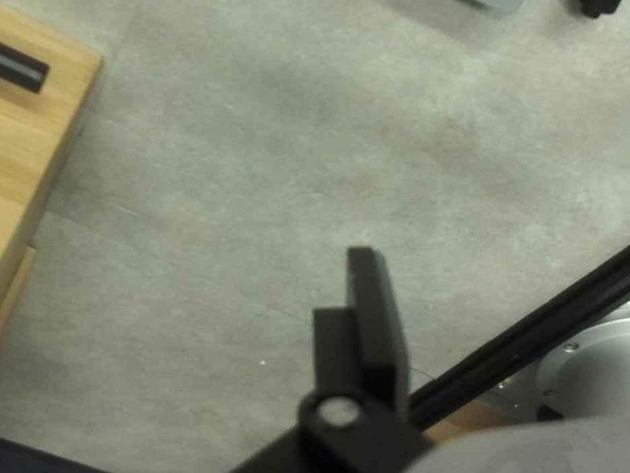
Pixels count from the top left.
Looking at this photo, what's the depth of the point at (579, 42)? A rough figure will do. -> The picture puts the point at (579, 42) at a depth of 34 cm.
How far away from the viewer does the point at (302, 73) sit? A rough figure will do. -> The z-distance from the camera to the point at (302, 73) is 37 cm.
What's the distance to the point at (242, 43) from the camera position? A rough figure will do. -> The depth of the point at (242, 43) is 36 cm.
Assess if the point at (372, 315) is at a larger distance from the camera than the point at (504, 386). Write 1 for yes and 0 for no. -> 0
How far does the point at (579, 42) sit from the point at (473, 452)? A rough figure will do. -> From the point at (473, 452) to the point at (579, 42) it is 31 cm.
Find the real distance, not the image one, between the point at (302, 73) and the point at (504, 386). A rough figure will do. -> In the real scene, the point at (302, 73) and the point at (504, 386) are separated by 29 cm, point to point.
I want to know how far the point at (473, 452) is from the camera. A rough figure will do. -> The point at (473, 452) lies at roughly 8 cm from the camera.
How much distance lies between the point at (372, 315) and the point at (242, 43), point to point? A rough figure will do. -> Between the point at (372, 315) and the point at (242, 43), the distance is 27 cm.
